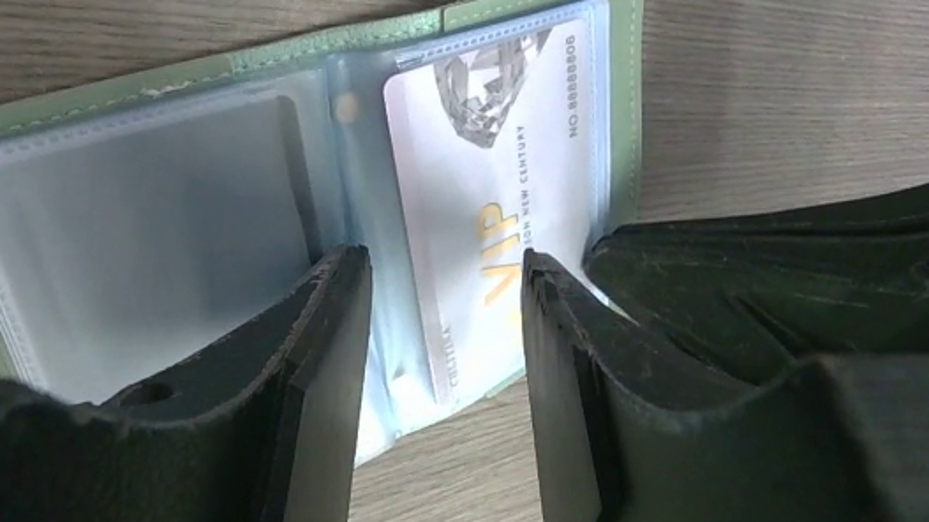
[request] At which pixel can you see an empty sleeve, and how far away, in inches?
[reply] <122, 216>, 4.9 inches
